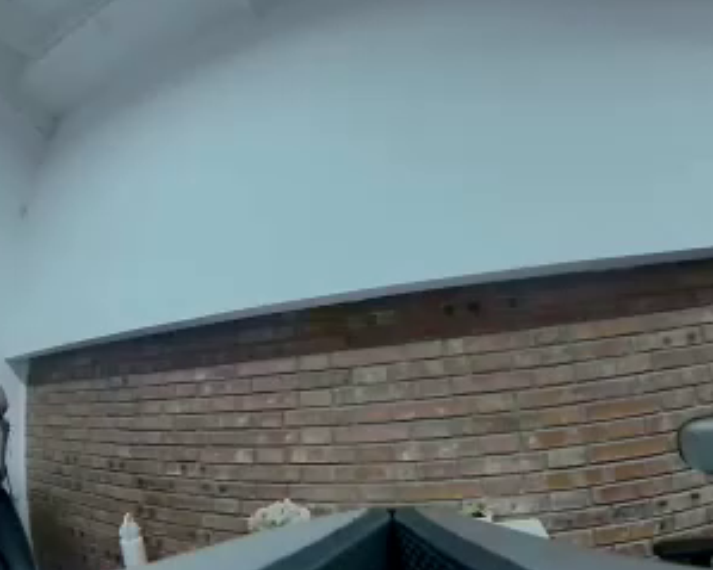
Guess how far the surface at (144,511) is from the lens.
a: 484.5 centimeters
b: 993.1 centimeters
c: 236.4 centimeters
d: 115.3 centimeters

d

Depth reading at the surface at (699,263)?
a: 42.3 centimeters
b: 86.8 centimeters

b

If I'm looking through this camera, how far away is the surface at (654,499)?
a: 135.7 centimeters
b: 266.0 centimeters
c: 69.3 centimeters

c

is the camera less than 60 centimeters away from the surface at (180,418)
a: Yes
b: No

b

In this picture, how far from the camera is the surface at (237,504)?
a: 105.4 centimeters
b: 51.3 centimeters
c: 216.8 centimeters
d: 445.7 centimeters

a

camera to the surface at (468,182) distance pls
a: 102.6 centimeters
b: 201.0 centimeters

a

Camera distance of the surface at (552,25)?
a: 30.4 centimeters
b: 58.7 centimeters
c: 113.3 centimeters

c

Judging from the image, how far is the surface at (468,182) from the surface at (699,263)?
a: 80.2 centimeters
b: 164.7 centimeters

a

